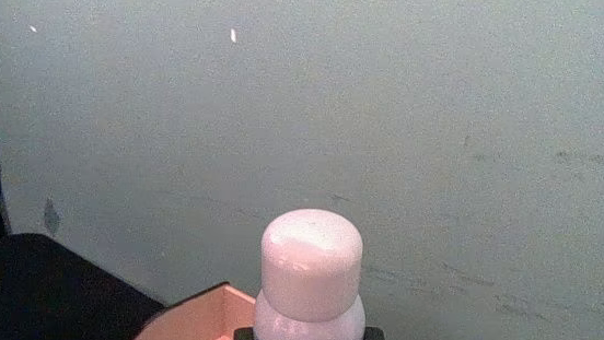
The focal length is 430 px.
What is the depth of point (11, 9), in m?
0.692
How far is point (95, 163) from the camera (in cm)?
65.1
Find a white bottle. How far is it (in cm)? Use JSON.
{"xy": [309, 311], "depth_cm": 13.5}
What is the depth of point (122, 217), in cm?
64.4
